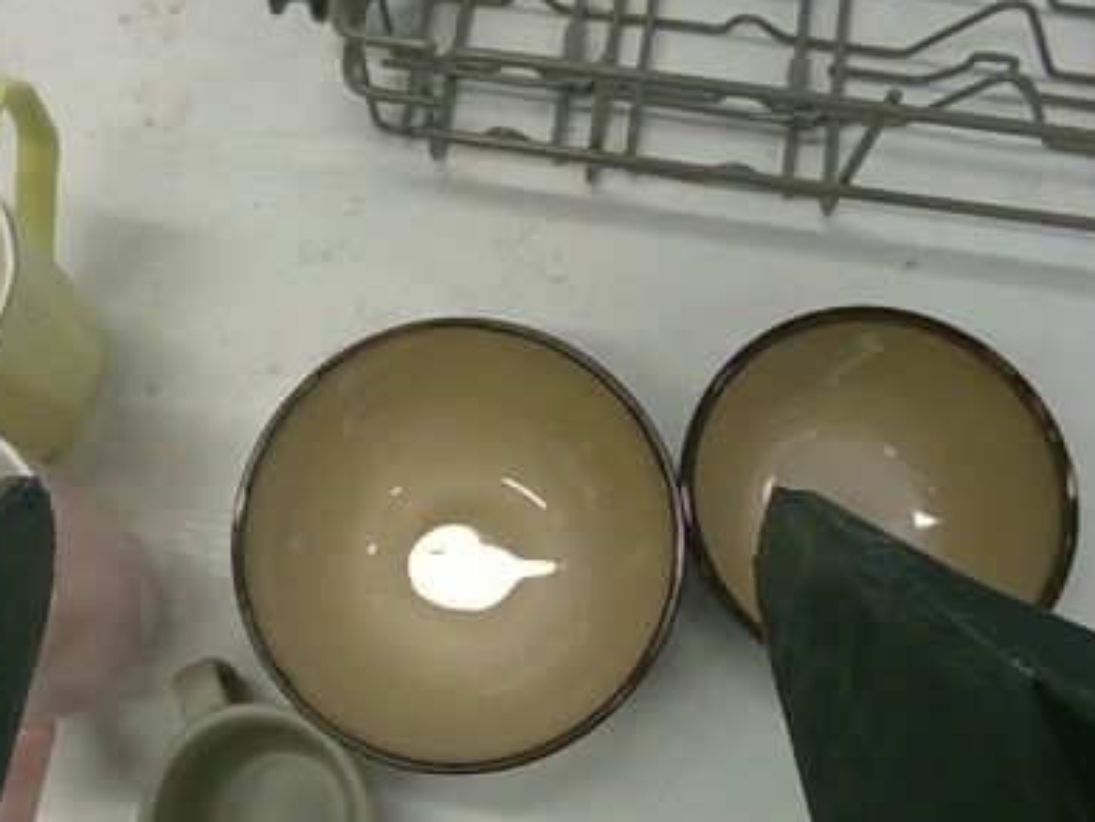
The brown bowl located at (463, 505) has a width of 127 mm.
